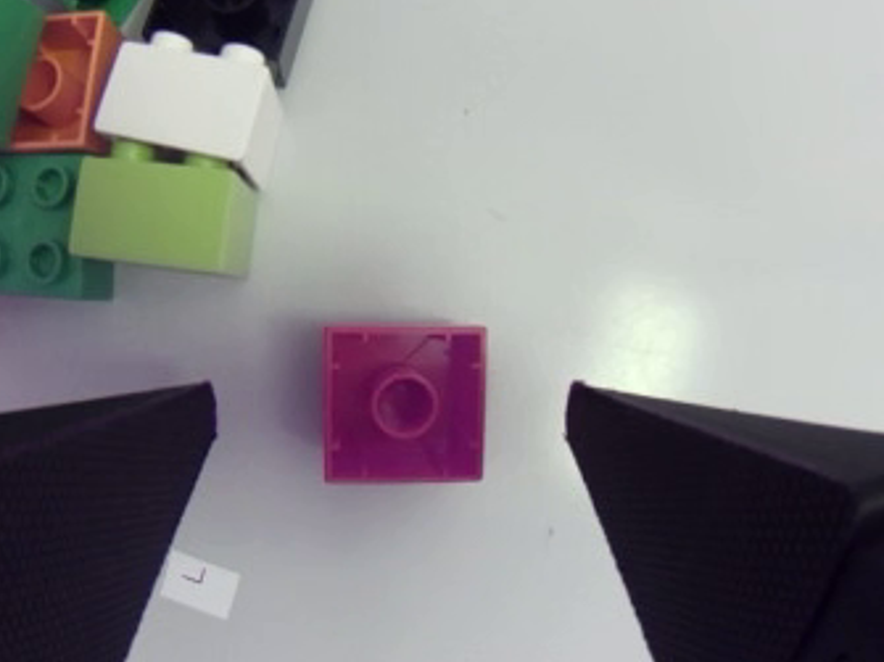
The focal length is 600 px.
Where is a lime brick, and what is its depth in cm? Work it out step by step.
Location: (167, 212)
Edge pixels: (157, 266), (171, 161)
Span in the image = √((171 − 157)² + (266 − 161)²) = 106 px
Actual span ≈ 1.9 cm
Depth = focal length × actual span / span in the image = 600 × 1.9 / 106 = 10.8 cm
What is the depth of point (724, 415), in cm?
7.0
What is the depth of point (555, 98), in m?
0.145
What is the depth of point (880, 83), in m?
0.159
